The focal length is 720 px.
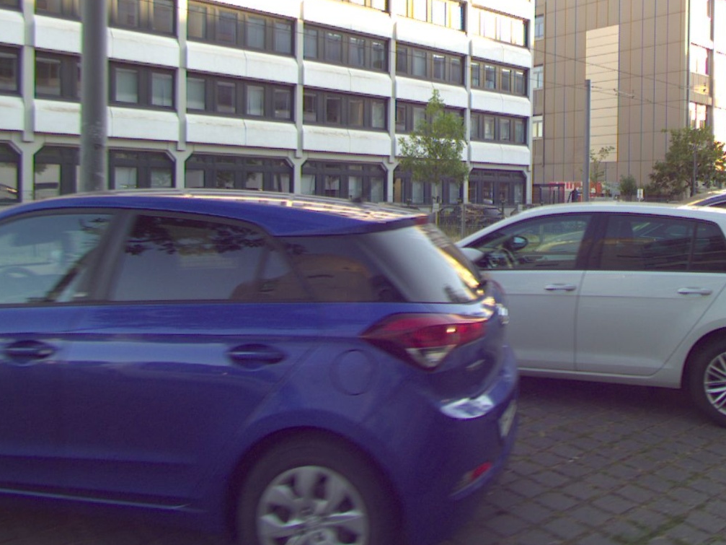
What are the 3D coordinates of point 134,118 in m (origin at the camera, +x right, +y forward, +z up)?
(-9.52, 31.20, 6.28)

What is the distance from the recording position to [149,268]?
302 centimetres

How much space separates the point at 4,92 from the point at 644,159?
46.8 metres

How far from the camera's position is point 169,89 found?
32583 mm

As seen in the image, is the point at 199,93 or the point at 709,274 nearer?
the point at 709,274

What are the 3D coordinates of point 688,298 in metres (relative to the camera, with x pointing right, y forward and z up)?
(2.21, 4.67, -0.18)

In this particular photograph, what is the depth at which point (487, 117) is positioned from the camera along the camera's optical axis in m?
44.6

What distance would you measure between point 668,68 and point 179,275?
59.9 metres

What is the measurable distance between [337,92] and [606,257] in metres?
33.9

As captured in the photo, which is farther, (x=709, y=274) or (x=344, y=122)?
(x=344, y=122)

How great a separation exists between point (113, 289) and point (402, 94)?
37974 mm

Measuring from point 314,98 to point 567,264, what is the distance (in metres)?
33.4

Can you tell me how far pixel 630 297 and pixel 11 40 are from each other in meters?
29.2

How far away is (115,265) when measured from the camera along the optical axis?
310cm

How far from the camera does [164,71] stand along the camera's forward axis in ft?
106

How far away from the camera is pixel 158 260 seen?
305 centimetres

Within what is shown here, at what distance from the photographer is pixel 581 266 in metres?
4.98

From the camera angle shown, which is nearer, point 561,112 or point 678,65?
point 678,65

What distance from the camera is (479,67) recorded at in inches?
1716

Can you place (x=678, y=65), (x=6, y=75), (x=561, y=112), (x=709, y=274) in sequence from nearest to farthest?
(x=709, y=274)
(x=6, y=75)
(x=678, y=65)
(x=561, y=112)

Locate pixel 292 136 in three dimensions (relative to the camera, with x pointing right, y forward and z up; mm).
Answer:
(-3420, 35690, 6483)

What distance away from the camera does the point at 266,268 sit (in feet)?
9.45

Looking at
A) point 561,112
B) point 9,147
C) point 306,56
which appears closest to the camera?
point 9,147
